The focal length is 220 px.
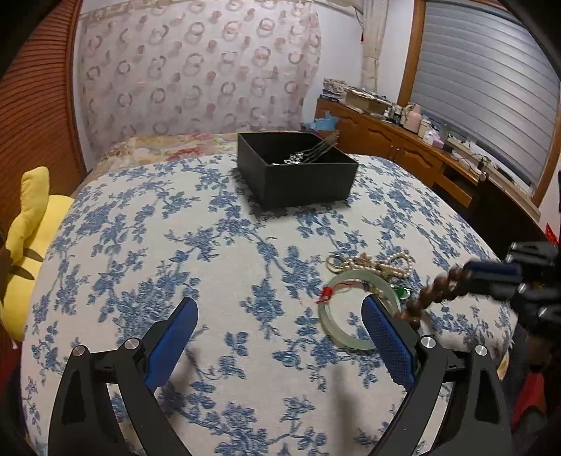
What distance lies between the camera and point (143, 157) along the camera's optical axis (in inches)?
36.33

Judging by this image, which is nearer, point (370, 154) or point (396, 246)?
point (396, 246)

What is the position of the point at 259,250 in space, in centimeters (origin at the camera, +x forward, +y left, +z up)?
(20.2, 1.9, -1.1)

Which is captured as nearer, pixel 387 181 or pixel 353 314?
pixel 353 314

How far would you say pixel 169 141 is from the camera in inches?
43.75

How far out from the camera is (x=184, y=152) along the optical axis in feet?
3.364

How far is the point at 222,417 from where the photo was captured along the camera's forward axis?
9.4 centimetres

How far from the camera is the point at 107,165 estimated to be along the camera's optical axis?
0.803 metres

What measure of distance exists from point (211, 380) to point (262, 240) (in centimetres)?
13.7

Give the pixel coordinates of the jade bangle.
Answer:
(357, 309)

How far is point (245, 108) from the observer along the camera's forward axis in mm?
1802

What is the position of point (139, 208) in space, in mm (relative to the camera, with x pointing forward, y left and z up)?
(226, 175, 38)

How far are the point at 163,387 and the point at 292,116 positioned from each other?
2349 mm

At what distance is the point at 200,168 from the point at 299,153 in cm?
16.4

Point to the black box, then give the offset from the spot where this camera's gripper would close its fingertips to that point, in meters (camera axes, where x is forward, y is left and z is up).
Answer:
(298,175), offset (0.100, -0.020, 0.105)

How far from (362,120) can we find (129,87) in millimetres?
2070

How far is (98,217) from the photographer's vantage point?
20.5 centimetres

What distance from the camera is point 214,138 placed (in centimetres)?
119.8

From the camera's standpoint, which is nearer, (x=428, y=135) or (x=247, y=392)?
(x=247, y=392)

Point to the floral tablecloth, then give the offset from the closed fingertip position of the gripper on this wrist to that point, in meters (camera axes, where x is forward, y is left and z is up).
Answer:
(224,245), offset (0.070, 0.053, 0.028)
